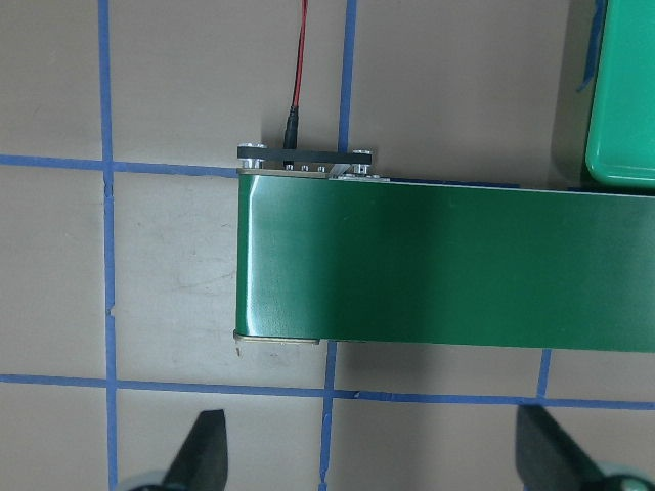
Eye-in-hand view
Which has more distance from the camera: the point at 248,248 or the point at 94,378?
The point at 94,378.
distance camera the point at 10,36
0.469 m.
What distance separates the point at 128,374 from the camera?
0.528 m.
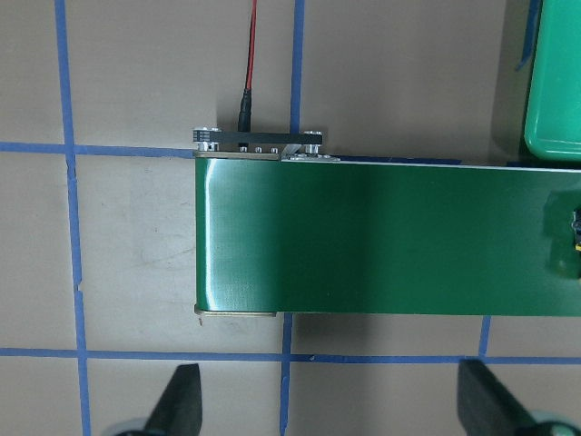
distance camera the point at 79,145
0.452 m.
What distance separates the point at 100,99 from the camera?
0.443 m.
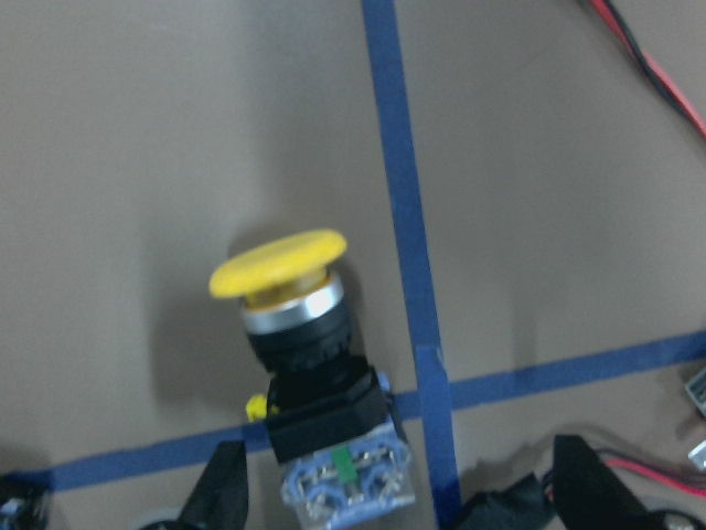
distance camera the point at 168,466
0.178 m.
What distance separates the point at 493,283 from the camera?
0.175 m.
